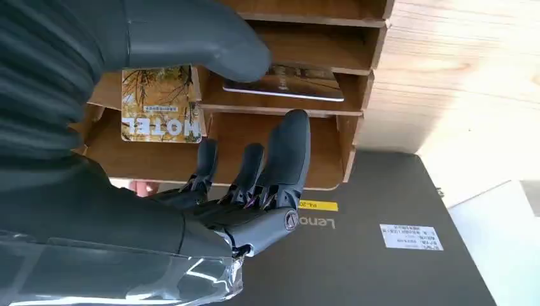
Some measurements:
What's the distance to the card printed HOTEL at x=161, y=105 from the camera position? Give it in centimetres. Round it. 17 cm
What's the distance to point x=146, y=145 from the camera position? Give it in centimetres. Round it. 21 cm
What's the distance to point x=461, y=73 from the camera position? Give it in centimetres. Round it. 29 cm
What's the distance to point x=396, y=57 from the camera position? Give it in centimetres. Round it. 28 cm
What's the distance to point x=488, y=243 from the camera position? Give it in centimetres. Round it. 54 cm
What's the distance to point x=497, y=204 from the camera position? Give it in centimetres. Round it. 53 cm
